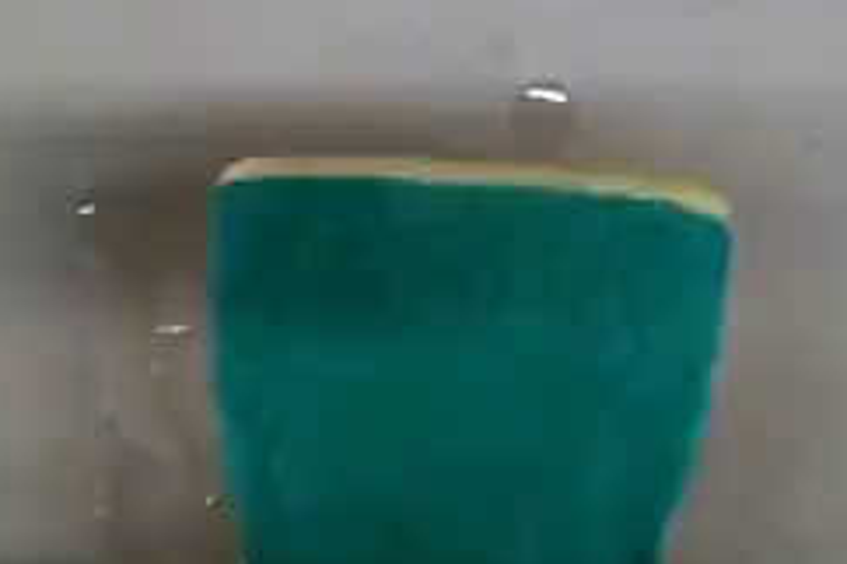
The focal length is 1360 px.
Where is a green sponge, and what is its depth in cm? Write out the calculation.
Position in the image: (467, 355)
Endpoints: (240, 525), (659, 548)
Span in pixels = √((659 − 240)² + (548 − 525)²) = 420 px
Actual span ≈ 5.5 cm
Depth = focal length × actual span / span in pixels = 1360 × 5.5 / 420 = 17.8 cm
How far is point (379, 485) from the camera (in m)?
0.17
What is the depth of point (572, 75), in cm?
20.2
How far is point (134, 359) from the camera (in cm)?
21.0
